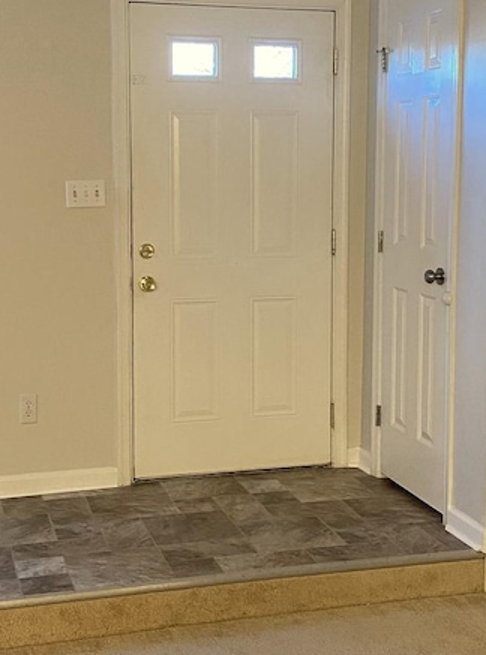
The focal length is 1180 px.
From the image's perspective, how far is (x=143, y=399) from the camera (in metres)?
4.88

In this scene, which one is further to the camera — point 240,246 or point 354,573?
point 240,246

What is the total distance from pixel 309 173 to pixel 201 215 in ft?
1.63

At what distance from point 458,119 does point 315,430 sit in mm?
1609

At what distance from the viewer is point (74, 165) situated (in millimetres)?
4677

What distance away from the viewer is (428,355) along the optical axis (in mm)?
4454

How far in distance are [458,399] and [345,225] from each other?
1.15 m

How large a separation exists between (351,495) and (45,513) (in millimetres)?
1192

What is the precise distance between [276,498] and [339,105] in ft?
5.46

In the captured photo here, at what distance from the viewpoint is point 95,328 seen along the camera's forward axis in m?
4.77

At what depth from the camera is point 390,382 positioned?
15.8ft

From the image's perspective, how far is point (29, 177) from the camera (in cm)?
463

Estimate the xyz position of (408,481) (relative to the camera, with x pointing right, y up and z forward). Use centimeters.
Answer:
(66, -61, 465)

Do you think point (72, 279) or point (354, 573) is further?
point (72, 279)

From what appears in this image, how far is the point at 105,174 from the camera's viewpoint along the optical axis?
4.72 metres

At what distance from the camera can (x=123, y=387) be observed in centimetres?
483

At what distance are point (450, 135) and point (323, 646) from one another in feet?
6.01

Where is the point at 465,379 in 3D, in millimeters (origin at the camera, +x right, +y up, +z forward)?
(783, -184, 4119)

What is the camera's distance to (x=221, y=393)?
4.99m

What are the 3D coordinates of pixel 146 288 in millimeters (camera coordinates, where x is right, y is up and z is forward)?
(-392, 158, 4839)

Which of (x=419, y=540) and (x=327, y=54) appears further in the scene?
(x=327, y=54)
